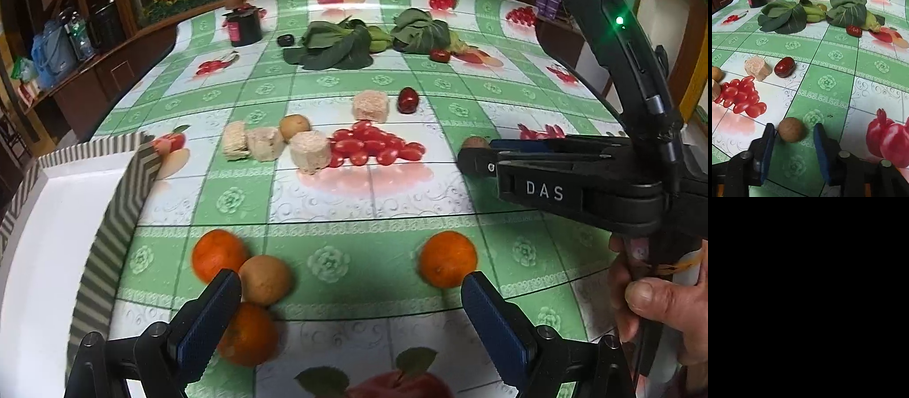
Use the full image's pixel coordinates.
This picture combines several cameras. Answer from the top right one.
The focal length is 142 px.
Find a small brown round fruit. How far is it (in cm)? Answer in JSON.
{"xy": [791, 129], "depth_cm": 11.5}
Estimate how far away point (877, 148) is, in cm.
10.9
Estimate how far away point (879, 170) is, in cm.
6.1
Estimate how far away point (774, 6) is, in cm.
24.7
